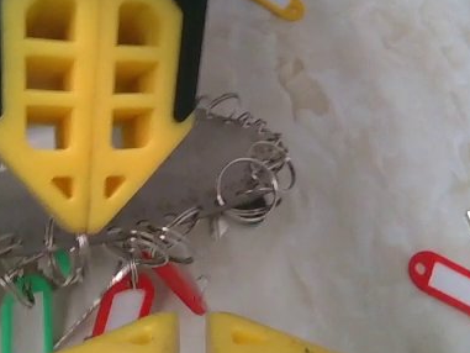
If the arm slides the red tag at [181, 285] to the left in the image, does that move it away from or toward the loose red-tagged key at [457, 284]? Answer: Away from.
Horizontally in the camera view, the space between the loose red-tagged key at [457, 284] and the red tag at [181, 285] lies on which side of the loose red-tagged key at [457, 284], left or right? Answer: Left.
